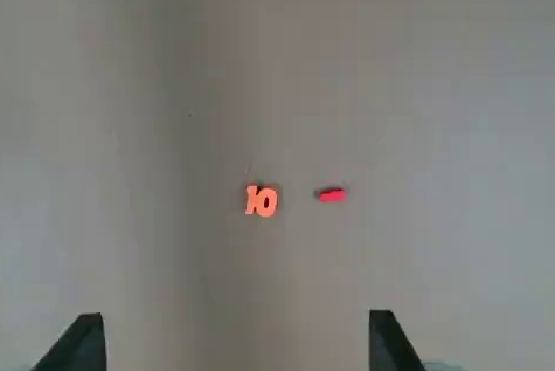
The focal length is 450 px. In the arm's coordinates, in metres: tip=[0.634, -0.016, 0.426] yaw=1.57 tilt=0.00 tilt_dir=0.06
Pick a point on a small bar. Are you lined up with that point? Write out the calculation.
Small bar: pixel (333, 197)
Where the gripper would land: (260, 158)
Error right in the image ≈ 0.093 m
Error up in the image ≈ -0.050 m
Image right, in the arm's axes = (cos(yaw), sin(yaw)) = (cos(1.57), sin(1.57)) = (0.001, 1.000)
Image up, in the arm's axes = (-sin(yaw), cos(yaw)) = (-1.000, 0.001)
Move = error right * image right + error up * image up = 0.093 * (0.001, 1.000) + (-0.050) * (-1.000, 0.001) = (0.050, 0.093) m
Target = tip + move = (0.634, -0.016) + (0.050, 0.093) = (0.684, 0.077) m
Length of the move = sqrt(0.050^2 + 0.093^2) = 0.106 m
Lined up (within 0.02 m)? 0.106 >= 0.02, so no
